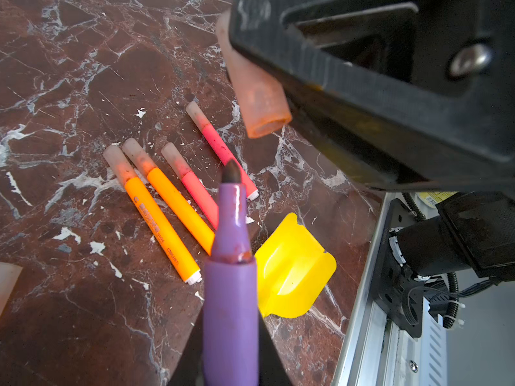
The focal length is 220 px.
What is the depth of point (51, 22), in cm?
24.7
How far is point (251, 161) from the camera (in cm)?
28.0
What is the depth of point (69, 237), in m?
0.162
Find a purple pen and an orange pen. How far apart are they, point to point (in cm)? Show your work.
Purple pen: pixel (229, 258), depth ≈ 5.7 cm
Orange pen: pixel (169, 240), depth ≈ 17.8 cm
Gap across the image ≈ 5.5 cm
Depth gap = 17.8 − 5.7 = 12.1 cm
Straight-line distance = √(gap across the image² + depth gap²) = √(5.5² + 12.1²) = 13.3 cm
